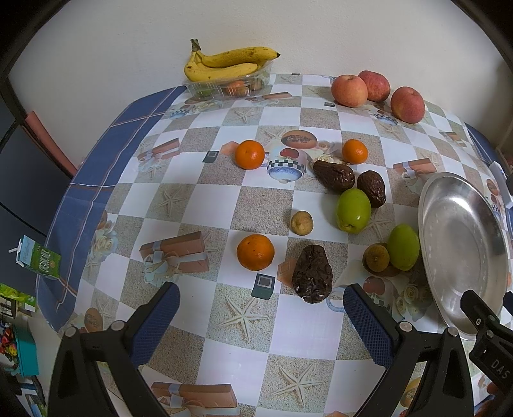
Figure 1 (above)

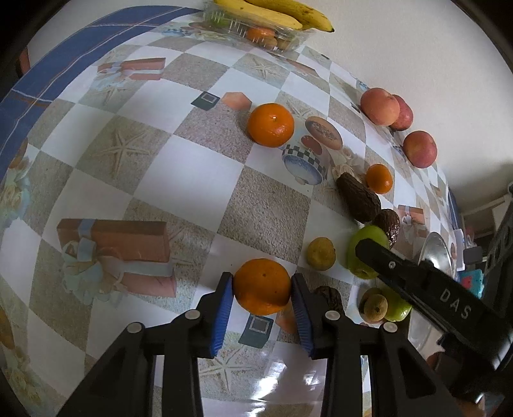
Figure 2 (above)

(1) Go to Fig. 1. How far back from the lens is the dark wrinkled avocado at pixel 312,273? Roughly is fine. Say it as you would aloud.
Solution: six inches
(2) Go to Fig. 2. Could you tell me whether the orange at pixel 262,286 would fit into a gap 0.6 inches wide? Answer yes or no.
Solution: no
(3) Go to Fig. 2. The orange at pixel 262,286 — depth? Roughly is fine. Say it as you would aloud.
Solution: four inches
